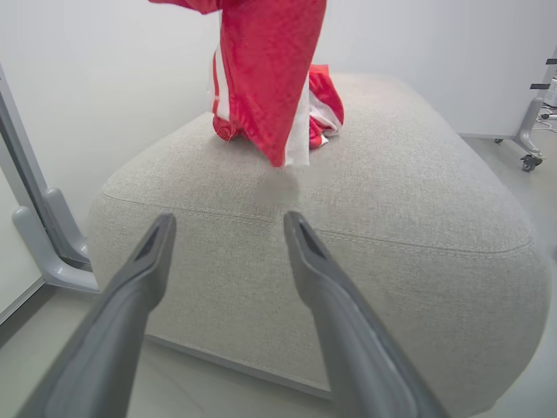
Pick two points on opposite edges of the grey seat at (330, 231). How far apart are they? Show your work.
Physical size: about 49.8 cm
Opposite edges: (100, 190), (547, 270)
Size in the image = sqrt((547 - 100)^2 + (270 - 190)^2) = 454 px
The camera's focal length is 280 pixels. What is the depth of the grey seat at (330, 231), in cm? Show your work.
Depth = focal length * physical size / size in the image = 280 * 49.8 / 454 = 30.7 cm
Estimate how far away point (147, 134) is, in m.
0.914
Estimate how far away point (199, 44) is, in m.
1.167
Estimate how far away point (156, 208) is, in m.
0.341
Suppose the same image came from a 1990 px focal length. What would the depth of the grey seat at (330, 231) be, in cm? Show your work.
Depth = focal length * physical size / size in the image = 1990 * 49.8 / 454 = 218.3 cm
